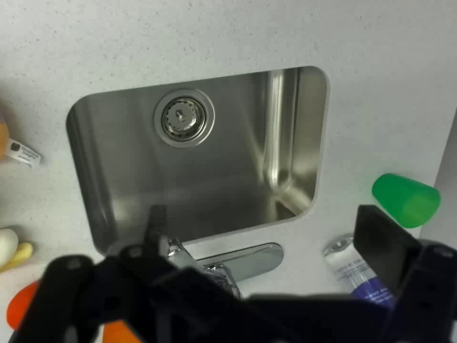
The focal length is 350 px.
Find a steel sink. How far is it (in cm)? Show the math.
Position in the image: (191, 172)
Endpoints: (77, 177), (321, 143)
Size in pixels = √((321 − 77)² + (177 − 143)²) = 246 px
Actual size ≈ 37.3 cm
Distance from the camera = focal length × actual size ÷ size in pixels = 350 × 37.3 ÷ 246 = 53.1 cm
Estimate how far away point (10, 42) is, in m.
0.381
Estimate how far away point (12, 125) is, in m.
0.418
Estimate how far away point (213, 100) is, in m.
0.527
